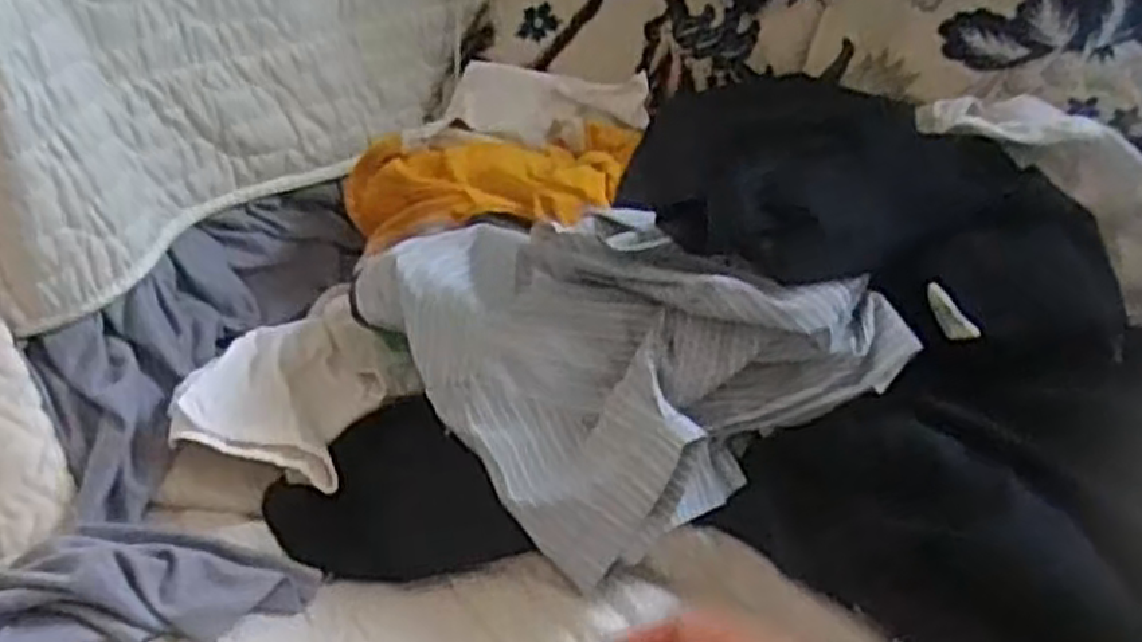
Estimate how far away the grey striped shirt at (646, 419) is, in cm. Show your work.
Edge pixels: (520, 523), (868, 278)
Physical span: about 25.1 cm
Span in pixels = sqrt((868 - 520)^2 + (523 - 278)^2) = 426 px
Focal length: about 1060 px
Depth = focal length * physical span / span in pixels = 1060 * 25.1 / 426 = 62.5 cm
